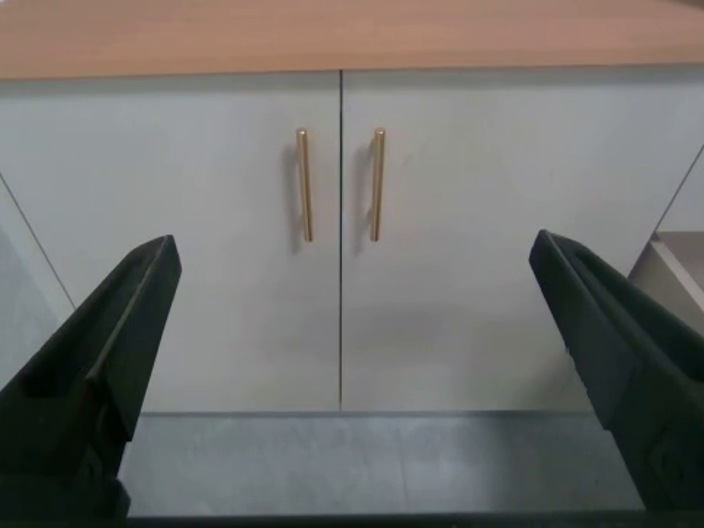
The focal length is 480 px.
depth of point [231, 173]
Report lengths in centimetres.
Estimated at 52.9 centimetres.
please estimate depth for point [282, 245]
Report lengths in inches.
That's 23.9 inches.
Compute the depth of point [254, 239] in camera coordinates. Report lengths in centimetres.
Around 59.7 centimetres.
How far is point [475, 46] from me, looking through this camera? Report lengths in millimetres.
Depth: 439 millimetres.
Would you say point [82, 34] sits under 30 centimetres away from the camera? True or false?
False.
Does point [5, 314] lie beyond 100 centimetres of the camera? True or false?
False.
